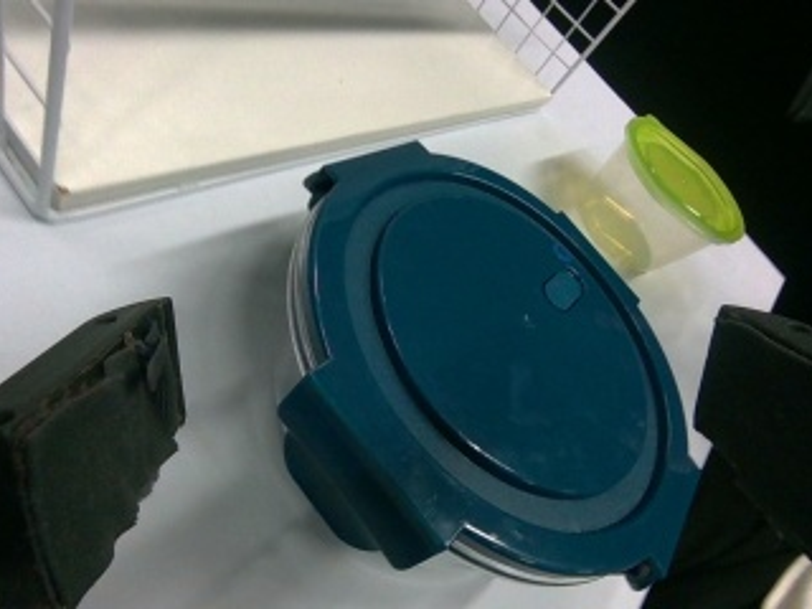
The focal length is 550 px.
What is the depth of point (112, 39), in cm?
22.9
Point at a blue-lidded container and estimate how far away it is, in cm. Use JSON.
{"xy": [483, 412], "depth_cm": 14.6}
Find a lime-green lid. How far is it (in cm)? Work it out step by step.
Position in the image: (691, 196)
Endpoints: (627, 126), (738, 237)
Size in the image = sqrt((738 - 627)^2 + (237 - 126)^2) = 157 px
Physical size ≈ 10.0 cm
Distance from the camera = focal length * physical size / size in the image = 550 * 10.0 / 157 = 35.0 cm
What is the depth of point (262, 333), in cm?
20.7
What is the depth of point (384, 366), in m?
0.141
